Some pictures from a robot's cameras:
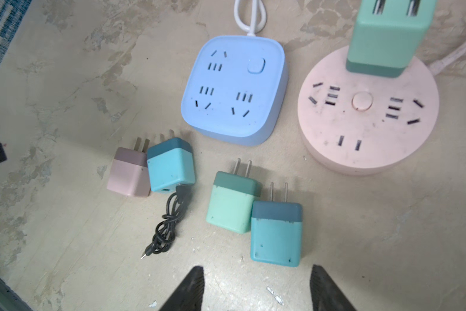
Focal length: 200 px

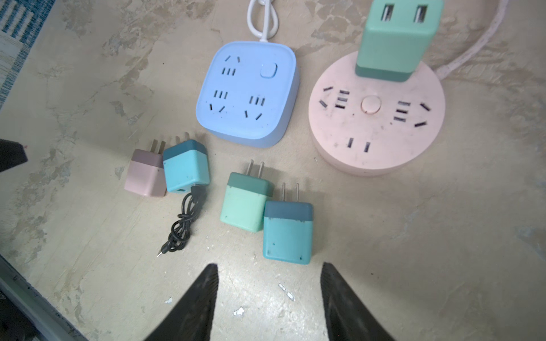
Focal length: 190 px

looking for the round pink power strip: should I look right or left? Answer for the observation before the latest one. Right
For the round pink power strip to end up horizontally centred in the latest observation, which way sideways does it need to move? Left
